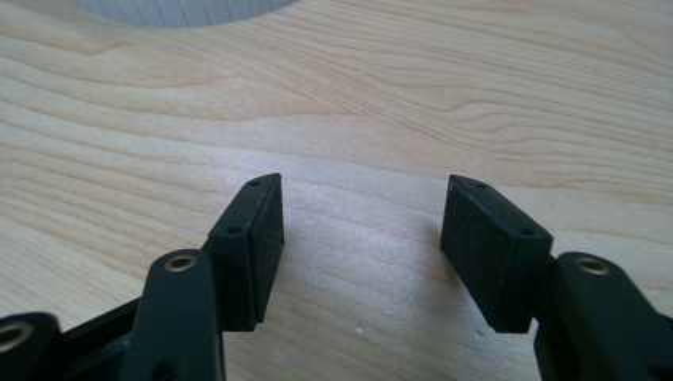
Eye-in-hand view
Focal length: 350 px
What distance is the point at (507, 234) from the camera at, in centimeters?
about 6.8 centimeters

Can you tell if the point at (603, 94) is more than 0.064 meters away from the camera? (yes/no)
yes

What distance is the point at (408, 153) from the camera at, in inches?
about 4.9 inches

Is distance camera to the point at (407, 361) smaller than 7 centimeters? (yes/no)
no

